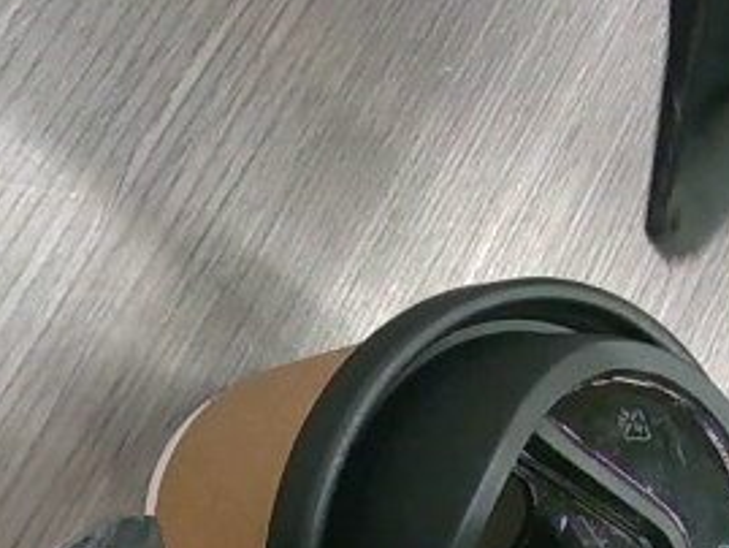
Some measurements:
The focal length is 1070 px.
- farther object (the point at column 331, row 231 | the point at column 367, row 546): the point at column 331, row 231
